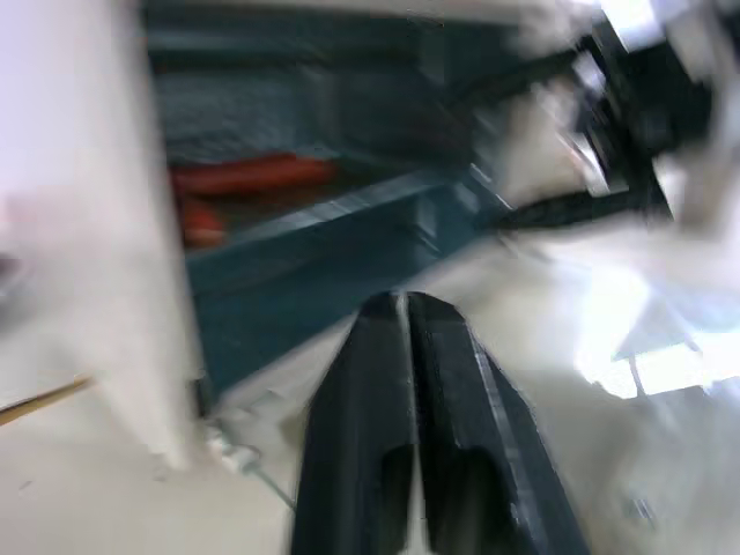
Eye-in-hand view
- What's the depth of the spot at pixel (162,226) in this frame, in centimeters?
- approximately 13.9cm
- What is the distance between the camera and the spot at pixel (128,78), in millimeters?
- approximately 120mm
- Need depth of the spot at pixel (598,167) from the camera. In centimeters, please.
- approximately 22.5cm
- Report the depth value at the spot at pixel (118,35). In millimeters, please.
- approximately 114mm
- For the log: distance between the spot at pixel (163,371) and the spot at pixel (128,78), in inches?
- approximately 3.9in
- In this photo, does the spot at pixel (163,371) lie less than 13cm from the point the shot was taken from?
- no
